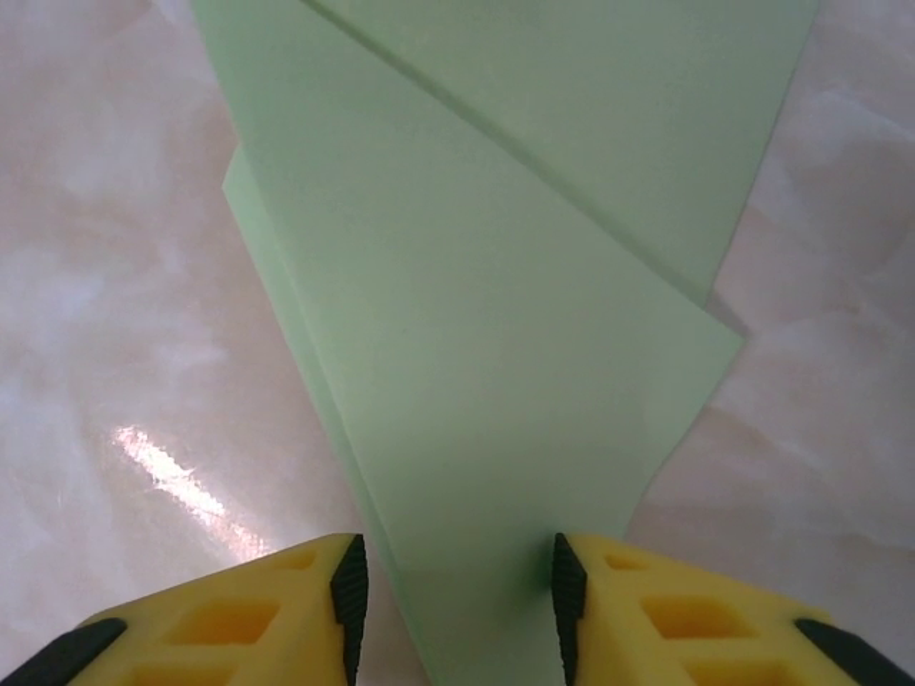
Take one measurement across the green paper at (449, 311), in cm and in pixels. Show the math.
Actual size ≈ 6.6 cm
Edges: (303, 374), (615, 242)
Size in the image = √((615 - 303)² + (374 - 242)²) = 339 px
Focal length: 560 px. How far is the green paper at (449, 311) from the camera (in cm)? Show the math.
Distance from the camera = focal length · actual size / size in the image = 560 · 6.6 / 339 = 10.9 cm
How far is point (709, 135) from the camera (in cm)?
10.9
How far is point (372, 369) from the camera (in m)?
0.110
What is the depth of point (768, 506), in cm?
10.3
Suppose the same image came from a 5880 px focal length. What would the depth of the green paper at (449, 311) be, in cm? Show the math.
Distance from the camera = focal length · actual size / size in the image = 5880 · 6.6 / 339 = 114.5 cm
